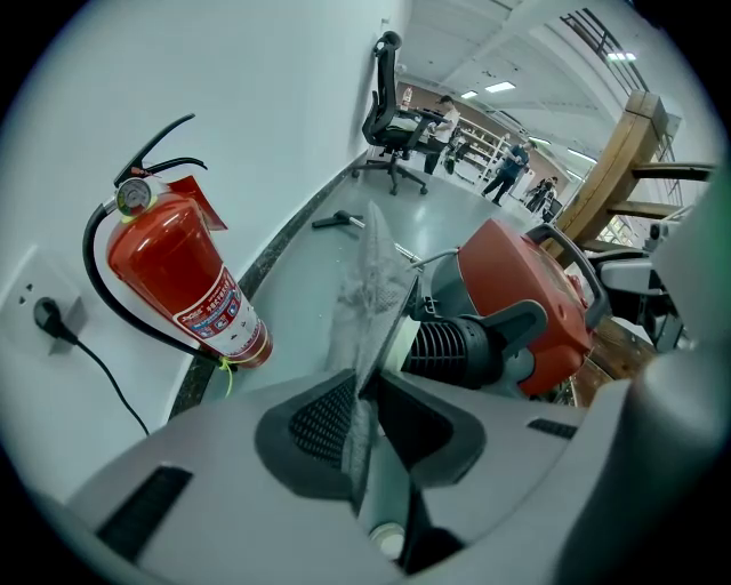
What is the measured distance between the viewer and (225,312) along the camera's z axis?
0.216m

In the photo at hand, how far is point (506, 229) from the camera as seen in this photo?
15.1cm

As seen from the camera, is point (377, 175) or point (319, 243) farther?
point (377, 175)

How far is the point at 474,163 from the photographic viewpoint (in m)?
3.913

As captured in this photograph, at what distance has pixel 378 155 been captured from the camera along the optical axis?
1.413 meters

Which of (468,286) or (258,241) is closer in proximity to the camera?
(468,286)

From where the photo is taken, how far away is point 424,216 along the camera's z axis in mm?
1133

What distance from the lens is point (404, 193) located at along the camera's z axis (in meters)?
1.314

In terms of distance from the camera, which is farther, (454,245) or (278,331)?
(454,245)

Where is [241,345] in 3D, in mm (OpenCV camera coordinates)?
(-244, 111, 286)

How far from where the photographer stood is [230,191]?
295 millimetres

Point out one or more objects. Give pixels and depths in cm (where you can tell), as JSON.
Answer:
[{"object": "red fire extinguisher", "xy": [184, 280]}, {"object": "wall socket", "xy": [31, 295]}, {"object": "black ribbed hose inlet", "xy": [457, 343], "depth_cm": 11.1}]

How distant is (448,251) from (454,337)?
144 mm

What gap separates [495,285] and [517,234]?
8.4 cm

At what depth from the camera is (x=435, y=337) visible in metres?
0.112

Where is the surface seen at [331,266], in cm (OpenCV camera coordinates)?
(-12.9, -8.6, 64.2)

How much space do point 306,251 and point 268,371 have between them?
17.98 inches

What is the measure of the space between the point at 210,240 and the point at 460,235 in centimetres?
132.1
